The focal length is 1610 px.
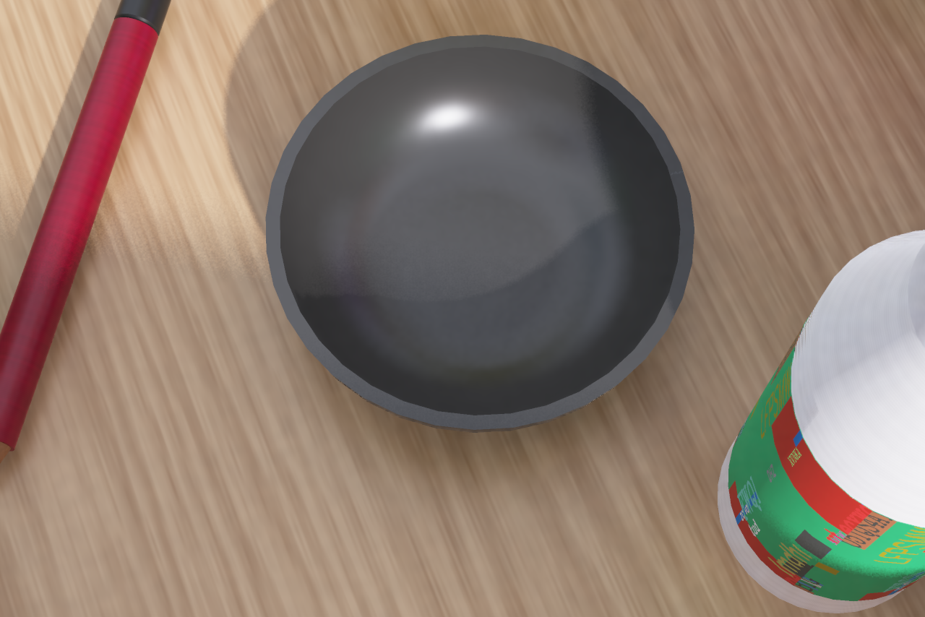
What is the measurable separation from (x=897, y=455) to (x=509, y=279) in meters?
0.129

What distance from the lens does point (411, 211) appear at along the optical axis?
1.192 ft

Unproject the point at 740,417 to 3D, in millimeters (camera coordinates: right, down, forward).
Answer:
(60, 24, 351)

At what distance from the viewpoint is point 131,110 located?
1.215 feet

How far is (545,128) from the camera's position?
364 mm

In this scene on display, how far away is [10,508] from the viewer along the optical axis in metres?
0.343

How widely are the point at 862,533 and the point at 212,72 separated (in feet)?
0.622

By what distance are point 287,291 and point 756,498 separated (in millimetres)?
104

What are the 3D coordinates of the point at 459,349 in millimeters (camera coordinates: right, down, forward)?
(-1, 9, 352)

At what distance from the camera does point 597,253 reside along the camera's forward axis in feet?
1.177

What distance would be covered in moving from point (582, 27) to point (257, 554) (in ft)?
0.479

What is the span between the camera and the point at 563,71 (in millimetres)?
354

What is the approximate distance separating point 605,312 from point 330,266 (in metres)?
0.061

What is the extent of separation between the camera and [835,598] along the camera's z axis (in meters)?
0.321

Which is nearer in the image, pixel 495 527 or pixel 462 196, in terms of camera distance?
pixel 495 527

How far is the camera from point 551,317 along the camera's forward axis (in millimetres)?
355

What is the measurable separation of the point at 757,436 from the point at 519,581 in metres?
0.067

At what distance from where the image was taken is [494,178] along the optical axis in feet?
1.202

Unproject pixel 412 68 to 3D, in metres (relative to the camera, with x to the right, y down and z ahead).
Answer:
(-0.011, -0.053, 0.356)

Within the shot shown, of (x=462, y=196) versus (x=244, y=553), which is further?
(x=462, y=196)
